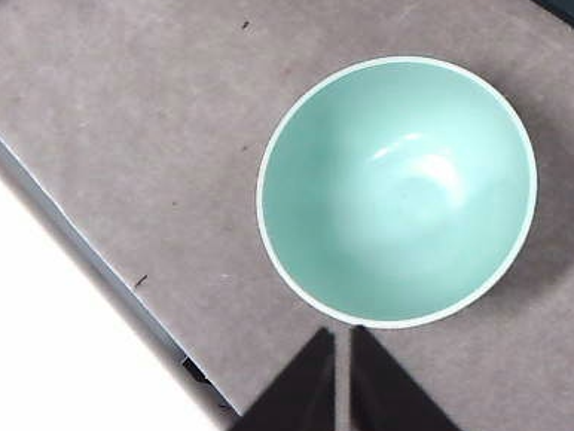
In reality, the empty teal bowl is 11.5 centimeters wide.
